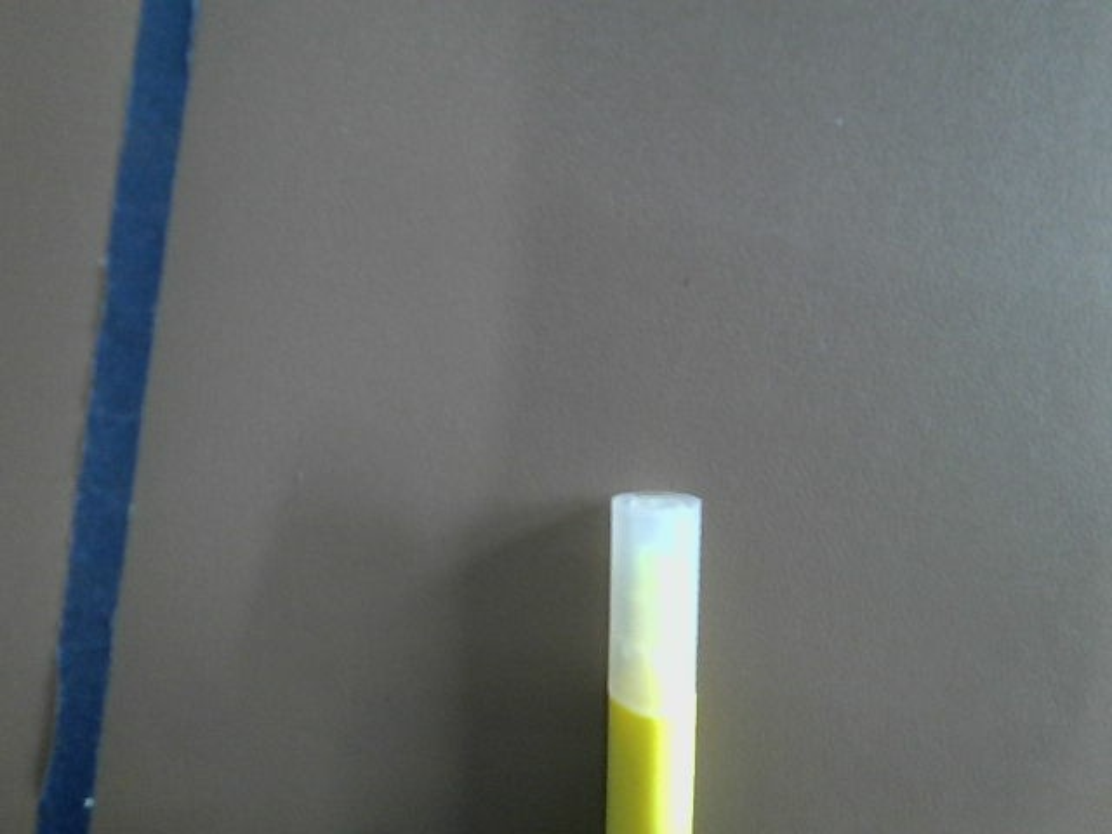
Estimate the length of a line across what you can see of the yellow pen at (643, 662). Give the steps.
Real size ≈ 1.5 cm
Edge pixels: (608, 662), (695, 664)
Size in pixels = √((695 - 608)² + (664 - 662)²) = 87 px
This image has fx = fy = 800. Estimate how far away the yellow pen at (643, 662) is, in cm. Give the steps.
Distance = focal length · real size / size in pixels = 800 · 1.5 / 87 = 13.8 cm
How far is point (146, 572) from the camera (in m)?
0.147
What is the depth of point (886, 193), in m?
0.141
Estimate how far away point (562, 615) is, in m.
0.148
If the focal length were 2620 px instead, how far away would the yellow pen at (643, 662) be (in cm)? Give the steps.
Distance = focal length · real size / size in pixels = 2620 · 1.5 / 87 = 45.2 cm
